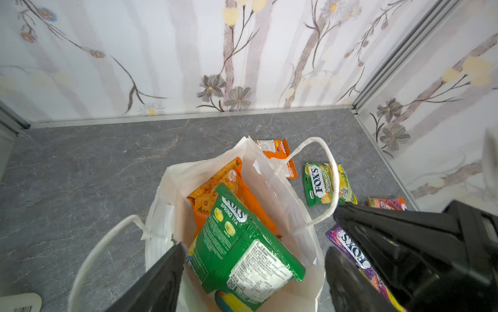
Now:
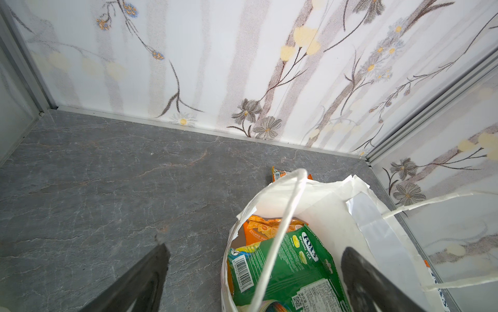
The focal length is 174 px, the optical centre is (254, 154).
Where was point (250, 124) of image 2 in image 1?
[219, 99]
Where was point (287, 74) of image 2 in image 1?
[239, 39]
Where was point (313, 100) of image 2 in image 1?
[277, 60]
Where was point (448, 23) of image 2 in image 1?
out of view
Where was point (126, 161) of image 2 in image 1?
[103, 163]
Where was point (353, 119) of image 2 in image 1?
[329, 68]
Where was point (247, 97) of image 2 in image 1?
[206, 73]
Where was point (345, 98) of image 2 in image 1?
[313, 49]
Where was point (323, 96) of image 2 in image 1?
[287, 53]
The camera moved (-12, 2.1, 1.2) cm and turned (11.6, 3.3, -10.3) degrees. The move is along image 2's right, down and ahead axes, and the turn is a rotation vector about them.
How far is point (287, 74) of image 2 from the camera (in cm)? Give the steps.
In image 1: (239, 39)
Lens distortion: small, but non-square pixels can throw off triangulation
Estimated depth: about 50.3 cm
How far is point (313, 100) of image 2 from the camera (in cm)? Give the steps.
In image 1: (277, 60)
Lens distortion: small, but non-square pixels can throw off triangulation
Estimated depth: about 58.6 cm
